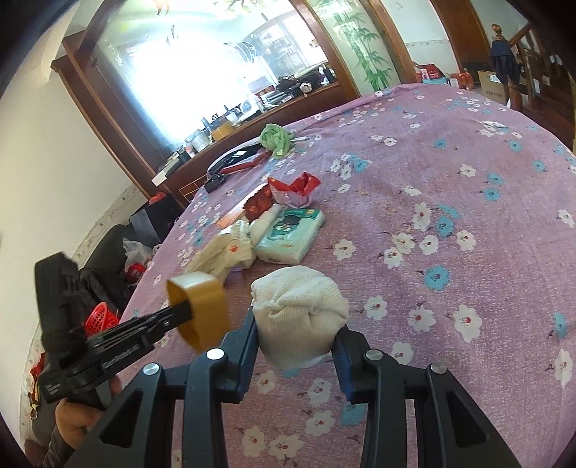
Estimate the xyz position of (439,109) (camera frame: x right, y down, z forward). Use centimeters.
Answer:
(31.0, -30.4, 31.0)

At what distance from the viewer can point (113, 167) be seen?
4.136 feet

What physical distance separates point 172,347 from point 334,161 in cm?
37.0

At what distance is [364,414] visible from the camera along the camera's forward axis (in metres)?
0.107

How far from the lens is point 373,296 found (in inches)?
6.44

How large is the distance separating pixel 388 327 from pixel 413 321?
0.019m

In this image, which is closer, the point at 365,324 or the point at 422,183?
the point at 365,324

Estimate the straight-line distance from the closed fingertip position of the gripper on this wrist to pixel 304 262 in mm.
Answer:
101

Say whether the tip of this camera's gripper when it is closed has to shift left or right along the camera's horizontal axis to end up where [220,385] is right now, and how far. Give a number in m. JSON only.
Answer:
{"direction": "left", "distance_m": 0.025}

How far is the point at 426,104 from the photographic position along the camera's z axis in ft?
1.150

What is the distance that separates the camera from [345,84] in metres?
0.617

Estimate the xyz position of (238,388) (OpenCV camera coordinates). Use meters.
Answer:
(-0.018, 0.045, 0.063)

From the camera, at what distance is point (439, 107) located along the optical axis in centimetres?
31.6

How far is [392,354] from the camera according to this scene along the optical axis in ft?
0.414

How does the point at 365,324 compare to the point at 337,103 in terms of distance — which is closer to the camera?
the point at 365,324

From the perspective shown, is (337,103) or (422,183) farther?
(337,103)

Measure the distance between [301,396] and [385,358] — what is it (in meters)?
0.094

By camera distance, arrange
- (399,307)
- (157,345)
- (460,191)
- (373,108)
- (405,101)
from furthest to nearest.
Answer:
(373,108), (405,101), (157,345), (460,191), (399,307)

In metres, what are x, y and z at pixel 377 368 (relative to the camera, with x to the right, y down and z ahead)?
(0.030, 0.040, 0.067)

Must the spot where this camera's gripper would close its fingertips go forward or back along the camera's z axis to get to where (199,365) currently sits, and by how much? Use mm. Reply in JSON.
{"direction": "back", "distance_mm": 63}

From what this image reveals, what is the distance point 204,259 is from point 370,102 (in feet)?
2.060

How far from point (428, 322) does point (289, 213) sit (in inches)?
7.73

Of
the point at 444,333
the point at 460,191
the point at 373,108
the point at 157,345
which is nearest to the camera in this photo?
the point at 444,333

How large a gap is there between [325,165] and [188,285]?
0.294m

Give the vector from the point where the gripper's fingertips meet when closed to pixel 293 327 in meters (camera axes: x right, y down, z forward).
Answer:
(0.000, -0.005, -0.037)

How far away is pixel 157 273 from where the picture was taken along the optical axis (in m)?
0.414

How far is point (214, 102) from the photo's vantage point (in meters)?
0.893
